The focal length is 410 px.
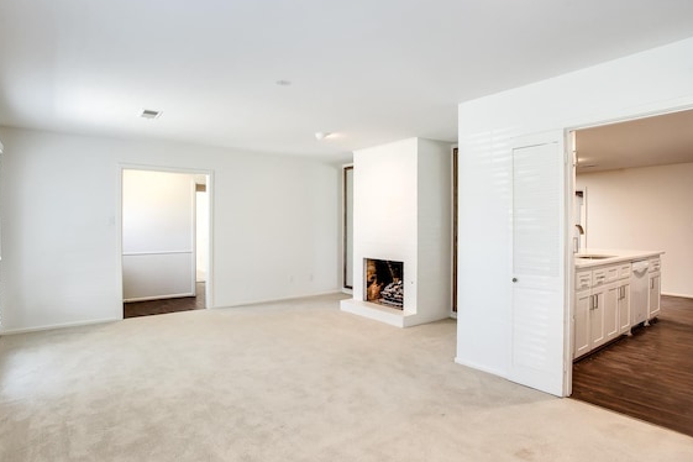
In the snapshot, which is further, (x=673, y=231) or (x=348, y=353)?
(x=673, y=231)

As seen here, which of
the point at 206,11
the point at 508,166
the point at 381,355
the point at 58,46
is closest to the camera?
the point at 206,11

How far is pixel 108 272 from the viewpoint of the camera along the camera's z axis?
5.62 meters

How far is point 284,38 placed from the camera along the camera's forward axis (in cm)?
256

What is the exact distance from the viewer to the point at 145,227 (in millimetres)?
7417

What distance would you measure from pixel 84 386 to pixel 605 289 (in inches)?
193

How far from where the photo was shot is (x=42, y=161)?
207 inches

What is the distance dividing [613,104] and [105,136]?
225 inches

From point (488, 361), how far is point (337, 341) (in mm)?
1669

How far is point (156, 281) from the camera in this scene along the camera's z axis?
748cm

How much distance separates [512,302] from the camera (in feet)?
11.2

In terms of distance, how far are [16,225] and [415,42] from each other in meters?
5.20

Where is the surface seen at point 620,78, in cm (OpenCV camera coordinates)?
(188, -104, 274)

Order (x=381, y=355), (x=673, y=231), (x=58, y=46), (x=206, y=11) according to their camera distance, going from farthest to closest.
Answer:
(x=673, y=231) → (x=381, y=355) → (x=58, y=46) → (x=206, y=11)

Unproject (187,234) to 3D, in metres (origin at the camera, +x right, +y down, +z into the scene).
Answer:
(-2.96, 0.06, 7.77)

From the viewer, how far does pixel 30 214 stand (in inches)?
204

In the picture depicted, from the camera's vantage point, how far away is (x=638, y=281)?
483 centimetres

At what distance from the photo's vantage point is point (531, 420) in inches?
106

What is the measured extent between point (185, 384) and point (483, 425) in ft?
7.65

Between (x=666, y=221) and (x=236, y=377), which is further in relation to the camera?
(x=666, y=221)

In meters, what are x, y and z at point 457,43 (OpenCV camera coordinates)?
(0.71, -1.19, 2.59)

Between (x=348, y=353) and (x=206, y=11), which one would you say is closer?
(x=206, y=11)

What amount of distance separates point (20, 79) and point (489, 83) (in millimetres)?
3754
